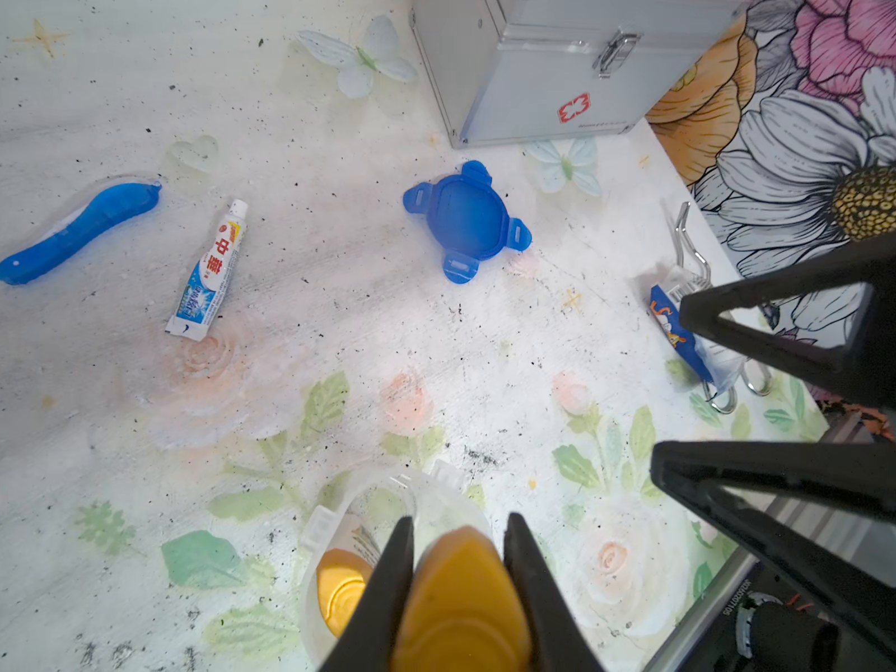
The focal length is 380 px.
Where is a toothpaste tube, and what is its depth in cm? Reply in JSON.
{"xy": [208, 285], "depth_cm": 27.9}
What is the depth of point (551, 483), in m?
0.334
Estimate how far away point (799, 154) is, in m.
0.442
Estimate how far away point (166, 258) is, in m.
0.284
